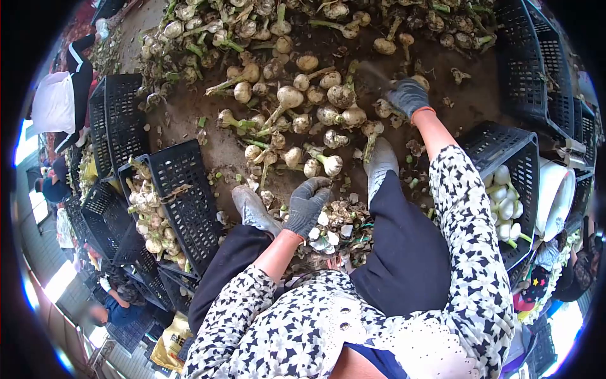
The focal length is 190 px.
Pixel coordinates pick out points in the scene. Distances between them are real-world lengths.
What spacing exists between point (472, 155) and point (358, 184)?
34.1 cm

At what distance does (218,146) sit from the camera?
0.585m

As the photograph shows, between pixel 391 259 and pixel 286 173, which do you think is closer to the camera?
pixel 391 259

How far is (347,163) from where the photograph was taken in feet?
1.762

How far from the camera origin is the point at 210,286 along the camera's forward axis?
0.379m

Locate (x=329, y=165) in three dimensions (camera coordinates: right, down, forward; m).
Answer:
(0.033, -0.068, 0.500)

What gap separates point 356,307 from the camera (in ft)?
0.664

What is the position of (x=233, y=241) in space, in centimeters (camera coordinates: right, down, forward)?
(-23.5, 14.1, 50.1)

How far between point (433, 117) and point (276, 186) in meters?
0.479

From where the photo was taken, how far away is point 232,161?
596 mm

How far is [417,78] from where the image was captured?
14.63 inches

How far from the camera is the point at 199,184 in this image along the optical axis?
2.010ft

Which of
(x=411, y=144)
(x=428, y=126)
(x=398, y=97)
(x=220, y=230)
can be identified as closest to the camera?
(x=428, y=126)

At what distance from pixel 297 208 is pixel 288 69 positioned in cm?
36.6

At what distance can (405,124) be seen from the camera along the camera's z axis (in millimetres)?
486

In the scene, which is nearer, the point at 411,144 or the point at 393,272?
the point at 393,272

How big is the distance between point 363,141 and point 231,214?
54.1 cm

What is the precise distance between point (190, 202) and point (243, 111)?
34.8cm

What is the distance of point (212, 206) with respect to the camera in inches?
26.07

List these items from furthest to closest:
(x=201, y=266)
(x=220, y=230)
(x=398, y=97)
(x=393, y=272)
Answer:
(x=220, y=230) > (x=201, y=266) > (x=398, y=97) > (x=393, y=272)

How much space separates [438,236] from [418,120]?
0.214m

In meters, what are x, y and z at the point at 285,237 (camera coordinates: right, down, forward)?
(-0.055, 0.083, 0.343)

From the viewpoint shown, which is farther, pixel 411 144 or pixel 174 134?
pixel 174 134
